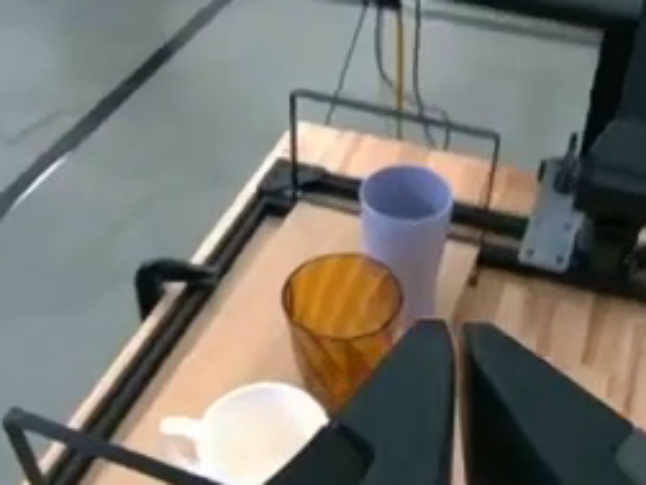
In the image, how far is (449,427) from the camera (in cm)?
7.5

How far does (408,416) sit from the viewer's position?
7.6 cm

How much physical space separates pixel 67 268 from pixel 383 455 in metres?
2.119

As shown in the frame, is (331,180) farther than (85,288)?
No

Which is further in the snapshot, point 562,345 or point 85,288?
point 85,288

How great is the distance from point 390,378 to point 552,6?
104.5 centimetres

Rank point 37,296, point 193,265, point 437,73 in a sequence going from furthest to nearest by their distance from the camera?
point 437,73
point 37,296
point 193,265

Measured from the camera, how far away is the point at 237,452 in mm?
573

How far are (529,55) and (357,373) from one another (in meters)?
2.501

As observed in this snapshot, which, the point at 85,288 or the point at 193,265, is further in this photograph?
the point at 85,288

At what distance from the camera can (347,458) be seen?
6.9 centimetres

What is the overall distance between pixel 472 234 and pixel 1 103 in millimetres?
2153

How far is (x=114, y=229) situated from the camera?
219.8 centimetres

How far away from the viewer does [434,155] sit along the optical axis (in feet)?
3.300

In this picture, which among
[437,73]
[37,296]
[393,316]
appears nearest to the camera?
[393,316]

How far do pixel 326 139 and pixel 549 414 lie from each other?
3.180ft

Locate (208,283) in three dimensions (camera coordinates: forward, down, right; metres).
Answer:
(0.822, 0.039, -0.109)

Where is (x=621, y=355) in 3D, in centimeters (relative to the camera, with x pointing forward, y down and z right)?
(77.0, 10.6, 28.2)

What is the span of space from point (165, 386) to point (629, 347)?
1.415 feet

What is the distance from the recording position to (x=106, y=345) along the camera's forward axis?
1.901m

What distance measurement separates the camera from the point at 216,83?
2736 mm

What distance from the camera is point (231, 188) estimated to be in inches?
91.40

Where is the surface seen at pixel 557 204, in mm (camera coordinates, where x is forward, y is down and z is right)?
(874, -41, 252)
